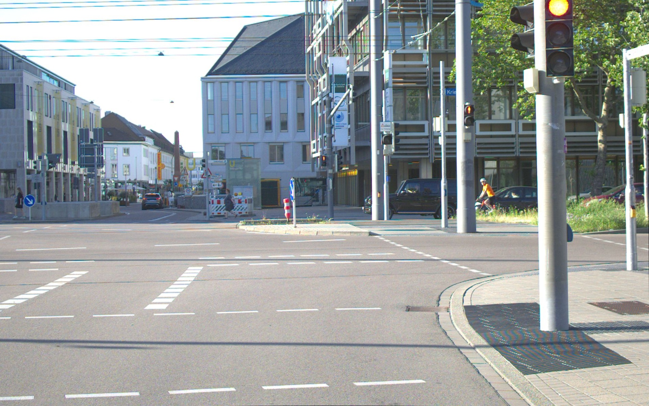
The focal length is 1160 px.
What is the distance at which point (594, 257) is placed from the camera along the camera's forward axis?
74.3 ft

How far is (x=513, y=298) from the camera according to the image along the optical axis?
1461cm

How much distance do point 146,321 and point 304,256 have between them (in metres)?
10.5

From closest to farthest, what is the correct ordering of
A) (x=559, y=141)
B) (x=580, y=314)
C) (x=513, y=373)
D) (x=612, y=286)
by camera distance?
1. (x=513, y=373)
2. (x=580, y=314)
3. (x=612, y=286)
4. (x=559, y=141)

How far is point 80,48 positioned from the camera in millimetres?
36389

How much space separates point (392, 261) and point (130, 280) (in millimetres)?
5644

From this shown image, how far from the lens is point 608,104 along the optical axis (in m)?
73.6

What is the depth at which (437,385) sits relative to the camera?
8.62 m

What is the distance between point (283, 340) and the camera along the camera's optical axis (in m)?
11.0

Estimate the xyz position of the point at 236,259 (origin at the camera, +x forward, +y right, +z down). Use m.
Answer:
(21.98, -1.62, 1.15)

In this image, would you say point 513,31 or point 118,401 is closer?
point 118,401

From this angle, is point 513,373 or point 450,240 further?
point 450,240

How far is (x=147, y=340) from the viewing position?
11.0 metres

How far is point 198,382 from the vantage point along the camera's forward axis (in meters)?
8.70

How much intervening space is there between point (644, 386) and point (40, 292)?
9.77 meters

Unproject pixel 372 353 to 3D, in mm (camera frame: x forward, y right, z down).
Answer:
(10110, 437, 1338)

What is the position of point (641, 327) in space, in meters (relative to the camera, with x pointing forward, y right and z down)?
(11.61, 3.20, 1.28)

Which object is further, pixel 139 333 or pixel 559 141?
pixel 559 141

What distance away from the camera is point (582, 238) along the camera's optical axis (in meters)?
27.4

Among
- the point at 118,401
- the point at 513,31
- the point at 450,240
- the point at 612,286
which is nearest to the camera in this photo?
the point at 118,401

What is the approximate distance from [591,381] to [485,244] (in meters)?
16.8

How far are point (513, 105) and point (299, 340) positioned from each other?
5808 cm

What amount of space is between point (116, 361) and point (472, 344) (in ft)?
11.1
